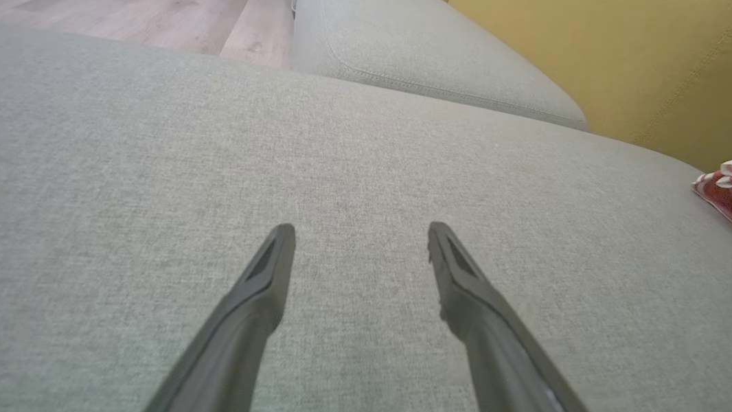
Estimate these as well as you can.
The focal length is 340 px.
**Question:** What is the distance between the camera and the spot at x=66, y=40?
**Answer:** 26.9 cm.

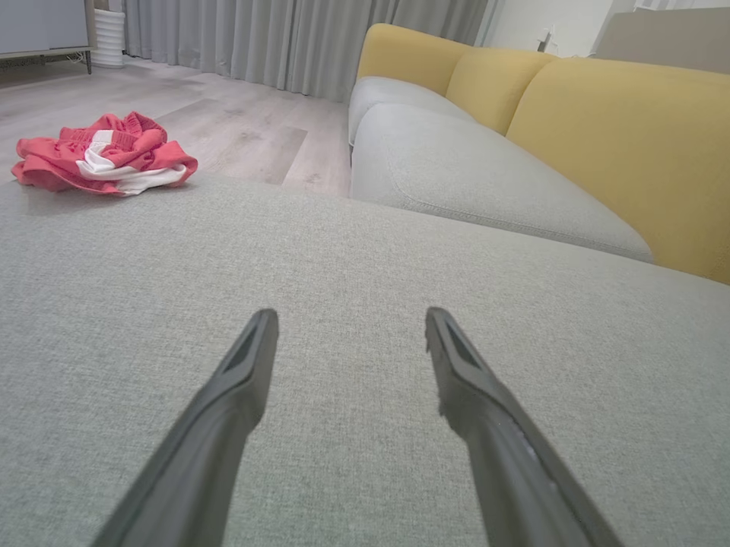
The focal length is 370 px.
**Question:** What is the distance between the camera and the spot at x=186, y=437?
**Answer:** 6.3 cm.

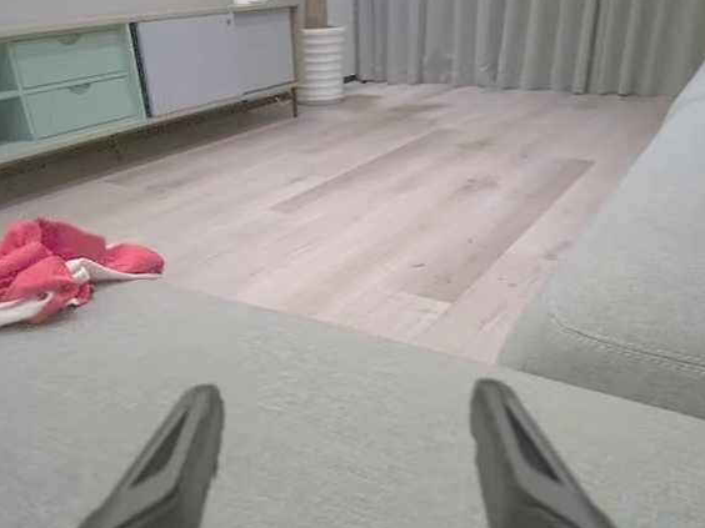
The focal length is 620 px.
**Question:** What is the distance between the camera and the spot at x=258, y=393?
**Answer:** 33.5 cm.

